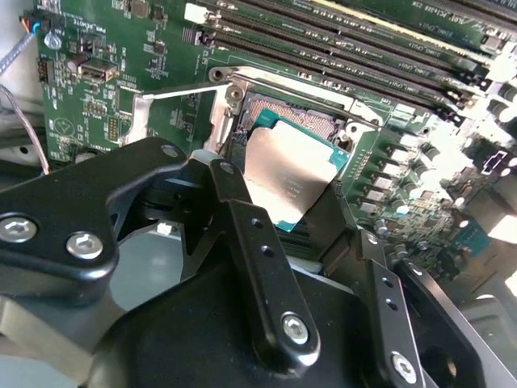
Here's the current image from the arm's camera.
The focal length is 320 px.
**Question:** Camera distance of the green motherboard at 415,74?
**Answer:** Maybe 16.7 cm.

